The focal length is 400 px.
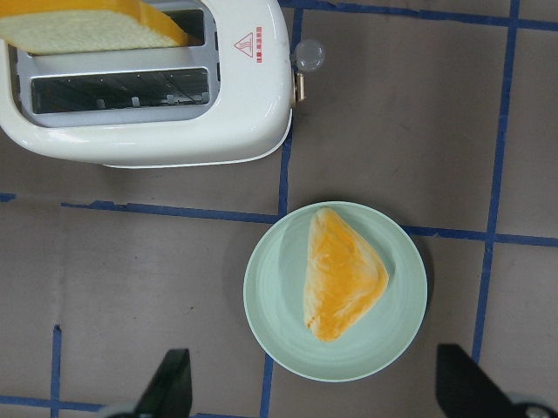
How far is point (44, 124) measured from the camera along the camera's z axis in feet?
0.962

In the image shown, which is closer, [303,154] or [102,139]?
[102,139]

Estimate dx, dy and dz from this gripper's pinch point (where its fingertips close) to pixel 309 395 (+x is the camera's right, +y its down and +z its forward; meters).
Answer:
(0.019, 0.160, 0.308)

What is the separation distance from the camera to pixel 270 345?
1.459 feet

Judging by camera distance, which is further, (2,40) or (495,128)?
(495,128)

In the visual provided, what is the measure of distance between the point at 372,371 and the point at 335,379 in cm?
4.2

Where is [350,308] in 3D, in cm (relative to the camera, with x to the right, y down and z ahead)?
(6.9, 10.7, 42.2)

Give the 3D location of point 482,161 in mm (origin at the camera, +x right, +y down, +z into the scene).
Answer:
(223, -50, 452)

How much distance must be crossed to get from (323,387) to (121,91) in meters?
0.379

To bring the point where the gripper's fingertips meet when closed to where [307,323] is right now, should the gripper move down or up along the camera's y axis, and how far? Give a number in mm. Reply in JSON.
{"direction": "down", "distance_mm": 66}

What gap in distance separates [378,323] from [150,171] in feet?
1.015

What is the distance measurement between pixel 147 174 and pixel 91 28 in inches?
8.59

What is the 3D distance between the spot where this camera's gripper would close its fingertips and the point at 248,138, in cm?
18.5

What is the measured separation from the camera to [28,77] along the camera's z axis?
29.2 centimetres

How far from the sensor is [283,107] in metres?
0.302

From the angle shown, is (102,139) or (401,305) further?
(401,305)

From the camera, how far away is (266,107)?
11.55 inches

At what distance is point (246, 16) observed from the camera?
0.284 metres

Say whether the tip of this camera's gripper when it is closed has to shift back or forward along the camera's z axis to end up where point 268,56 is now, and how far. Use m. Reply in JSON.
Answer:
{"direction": "forward", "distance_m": 0.127}

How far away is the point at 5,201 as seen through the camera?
454 mm

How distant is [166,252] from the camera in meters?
0.458

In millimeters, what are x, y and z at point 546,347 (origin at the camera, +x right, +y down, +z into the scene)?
(304, 164, 465)

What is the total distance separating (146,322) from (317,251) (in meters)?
0.217

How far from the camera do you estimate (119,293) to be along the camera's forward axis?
0.460 metres

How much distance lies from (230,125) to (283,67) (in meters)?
0.057
